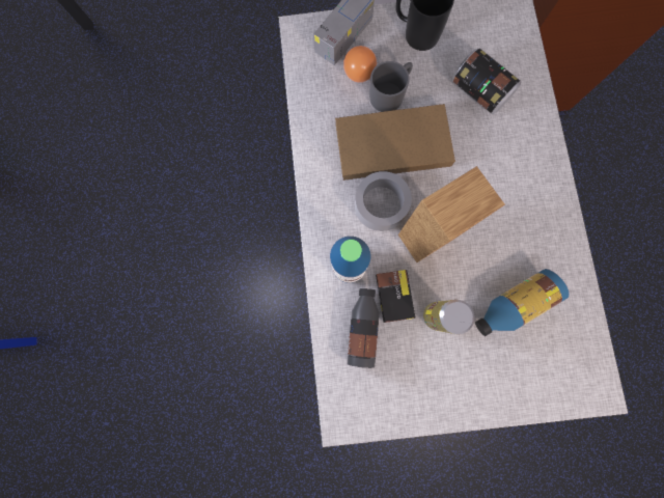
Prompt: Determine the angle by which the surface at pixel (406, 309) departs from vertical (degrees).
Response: Approximately 90 degrees.

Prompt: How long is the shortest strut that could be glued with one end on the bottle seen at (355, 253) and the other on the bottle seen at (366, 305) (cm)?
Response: Approximately 1.5 centimeters.

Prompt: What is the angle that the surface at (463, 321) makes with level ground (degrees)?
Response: Approximately 0 degrees.

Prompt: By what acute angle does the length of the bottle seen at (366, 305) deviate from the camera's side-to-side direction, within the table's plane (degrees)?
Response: Approximately 84 degrees.

